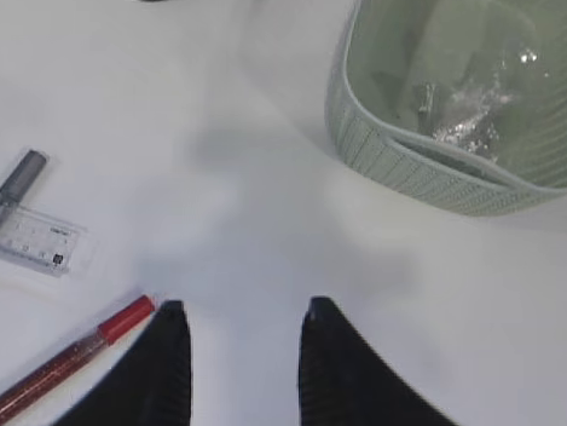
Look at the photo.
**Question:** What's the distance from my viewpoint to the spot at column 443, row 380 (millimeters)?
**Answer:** 364 mm

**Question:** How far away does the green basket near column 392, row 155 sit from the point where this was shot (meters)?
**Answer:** 0.335 m

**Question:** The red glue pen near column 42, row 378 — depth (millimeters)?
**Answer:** 324 mm

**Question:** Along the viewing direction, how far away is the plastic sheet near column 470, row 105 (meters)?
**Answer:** 0.379 m

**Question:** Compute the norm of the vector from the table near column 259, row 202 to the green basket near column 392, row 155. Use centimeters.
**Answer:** 9.4 cm

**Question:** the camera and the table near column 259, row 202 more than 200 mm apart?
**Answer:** yes

